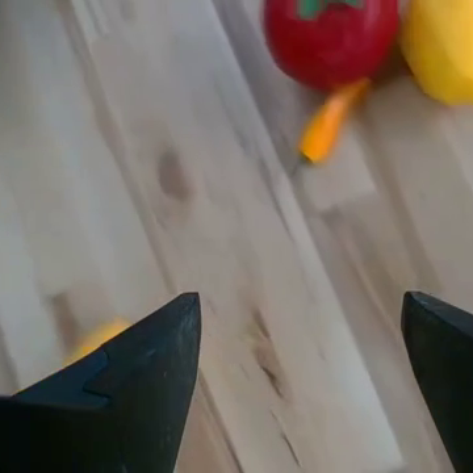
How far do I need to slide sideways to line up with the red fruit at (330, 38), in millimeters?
16 mm right
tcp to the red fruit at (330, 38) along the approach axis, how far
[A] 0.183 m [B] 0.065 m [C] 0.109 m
C
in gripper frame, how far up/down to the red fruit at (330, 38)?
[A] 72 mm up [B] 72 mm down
A
